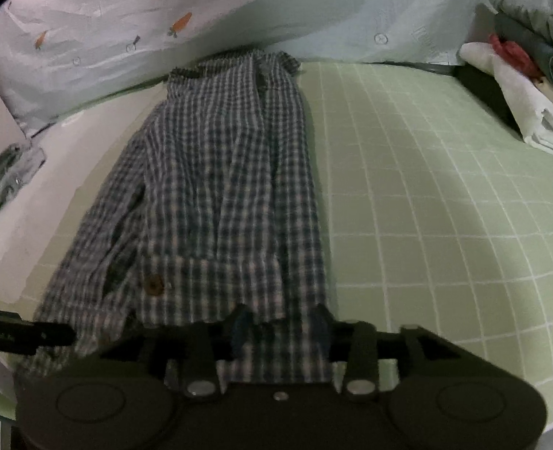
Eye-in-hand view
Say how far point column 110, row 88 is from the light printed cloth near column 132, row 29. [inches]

about 6.7 inches

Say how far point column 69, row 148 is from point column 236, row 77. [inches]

about 15.0 inches

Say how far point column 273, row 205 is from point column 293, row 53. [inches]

about 18.3 inches

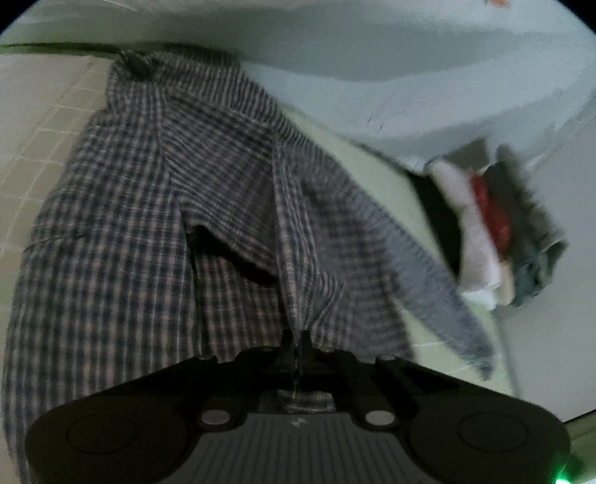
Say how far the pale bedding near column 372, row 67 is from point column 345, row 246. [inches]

about 12.4 inches

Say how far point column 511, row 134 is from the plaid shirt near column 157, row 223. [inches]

about 27.7 inches

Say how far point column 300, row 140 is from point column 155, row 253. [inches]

about 10.6 inches

